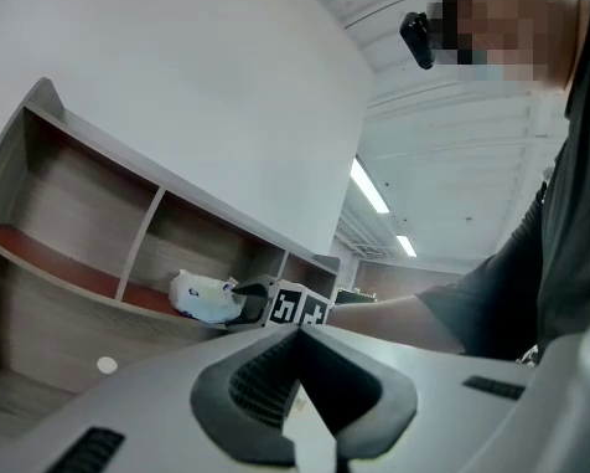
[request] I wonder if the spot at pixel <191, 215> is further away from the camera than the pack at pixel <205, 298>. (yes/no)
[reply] Yes.
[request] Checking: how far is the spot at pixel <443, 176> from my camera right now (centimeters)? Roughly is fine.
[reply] 205 centimetres.
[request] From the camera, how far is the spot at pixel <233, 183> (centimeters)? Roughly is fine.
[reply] 50 centimetres.
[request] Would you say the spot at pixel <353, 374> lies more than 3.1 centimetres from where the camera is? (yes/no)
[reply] Yes.
